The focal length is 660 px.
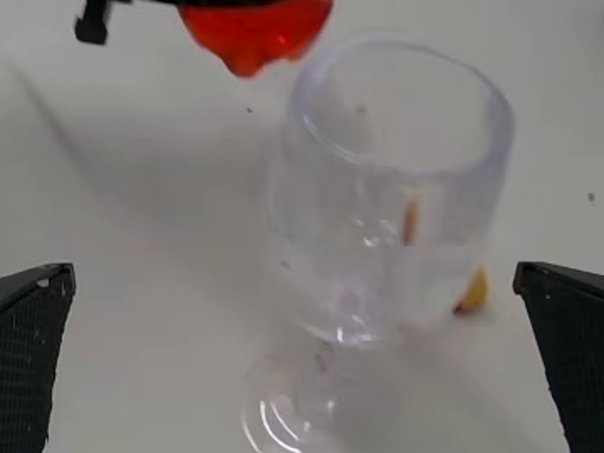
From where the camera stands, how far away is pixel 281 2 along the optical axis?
0.873ft

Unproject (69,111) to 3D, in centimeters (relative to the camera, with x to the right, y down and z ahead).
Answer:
(-14.6, -7.3, 41.0)

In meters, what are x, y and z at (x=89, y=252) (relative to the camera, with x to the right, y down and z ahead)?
(-0.112, 0.014, 0.345)

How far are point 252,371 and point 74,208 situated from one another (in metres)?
0.14

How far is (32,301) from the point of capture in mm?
83

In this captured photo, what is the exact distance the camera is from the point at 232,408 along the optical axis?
0.30m

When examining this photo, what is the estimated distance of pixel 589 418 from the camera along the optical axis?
8.9cm

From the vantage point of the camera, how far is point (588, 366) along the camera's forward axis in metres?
0.09

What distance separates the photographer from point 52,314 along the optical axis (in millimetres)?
92

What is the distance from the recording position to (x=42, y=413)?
0.286 ft

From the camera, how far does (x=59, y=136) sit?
39.6 centimetres

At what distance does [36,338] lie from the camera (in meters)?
0.09

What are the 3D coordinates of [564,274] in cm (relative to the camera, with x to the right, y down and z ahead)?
(3.7, 0.7, 9.7)
